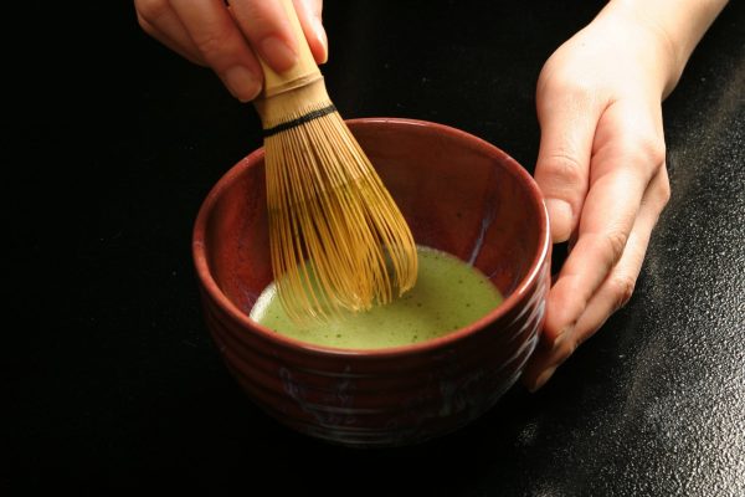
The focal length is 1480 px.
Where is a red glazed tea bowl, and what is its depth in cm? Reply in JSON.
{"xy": [401, 377], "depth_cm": 48.8}
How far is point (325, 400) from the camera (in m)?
0.498
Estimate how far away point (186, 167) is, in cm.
69.5
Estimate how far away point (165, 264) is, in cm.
63.4
